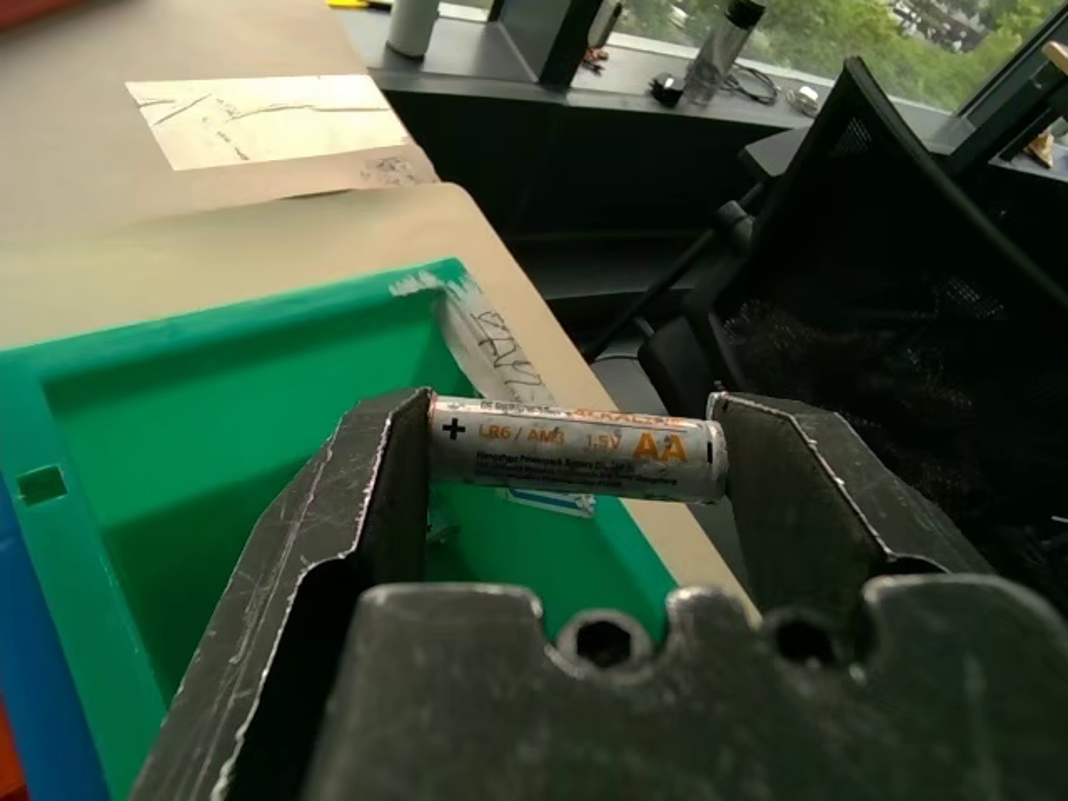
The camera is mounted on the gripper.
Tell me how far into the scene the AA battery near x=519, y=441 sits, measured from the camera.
Somewhere near 10.2 centimetres.
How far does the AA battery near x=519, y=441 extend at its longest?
It measures roughly 4.5 centimetres.
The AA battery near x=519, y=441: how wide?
Somewhere near 1.3 centimetres.
